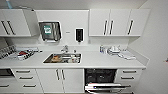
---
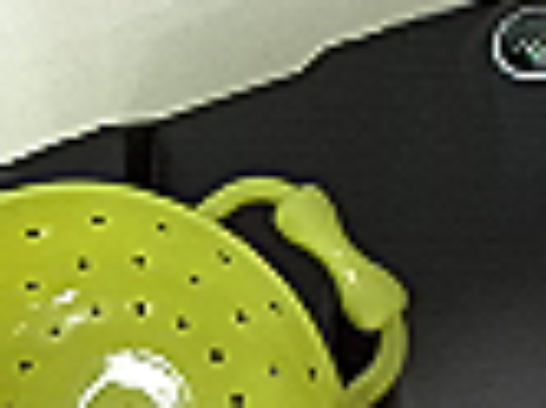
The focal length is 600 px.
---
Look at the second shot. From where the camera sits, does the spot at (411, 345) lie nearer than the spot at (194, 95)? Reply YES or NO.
YES

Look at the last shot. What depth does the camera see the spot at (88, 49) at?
97.1 cm.

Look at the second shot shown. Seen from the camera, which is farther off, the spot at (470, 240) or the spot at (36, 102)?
That's the spot at (36, 102).

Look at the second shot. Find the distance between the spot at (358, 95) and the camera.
It's 46.1 cm away.

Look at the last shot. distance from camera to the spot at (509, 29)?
The depth is 41.7 cm.

